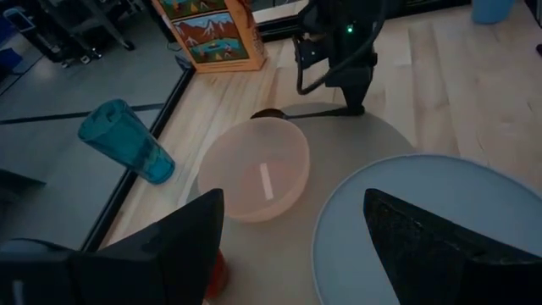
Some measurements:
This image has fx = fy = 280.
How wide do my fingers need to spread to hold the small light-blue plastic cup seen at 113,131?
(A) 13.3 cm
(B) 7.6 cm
(B) 7.6 cm
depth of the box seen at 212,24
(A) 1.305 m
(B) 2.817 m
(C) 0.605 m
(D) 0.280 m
(C) 0.605 m
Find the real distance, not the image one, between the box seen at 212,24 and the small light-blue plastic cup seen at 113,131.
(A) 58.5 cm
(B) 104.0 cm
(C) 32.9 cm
(C) 32.9 cm
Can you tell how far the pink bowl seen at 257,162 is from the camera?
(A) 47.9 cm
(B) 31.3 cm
(A) 47.9 cm
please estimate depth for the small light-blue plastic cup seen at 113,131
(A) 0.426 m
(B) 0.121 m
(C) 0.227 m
(A) 0.426 m
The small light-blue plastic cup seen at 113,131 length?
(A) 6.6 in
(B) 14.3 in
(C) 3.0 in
(A) 6.6 in
